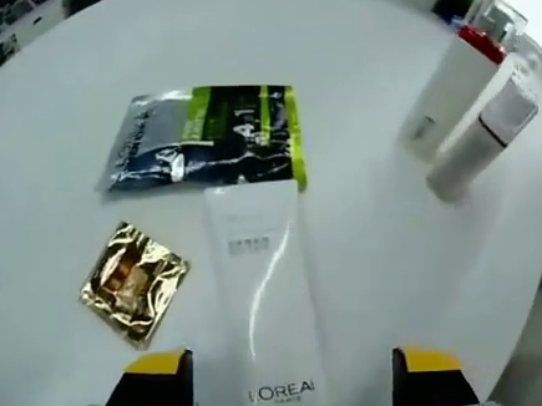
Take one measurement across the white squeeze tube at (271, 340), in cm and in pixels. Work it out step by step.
True size ≈ 4.8 cm
Endpoints: (235, 346), (317, 333)
Apparent size = √((317 - 235)² + (346 - 333)²) = 83 px
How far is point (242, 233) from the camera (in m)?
0.166
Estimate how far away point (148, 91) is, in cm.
21.1
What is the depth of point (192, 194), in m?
0.173
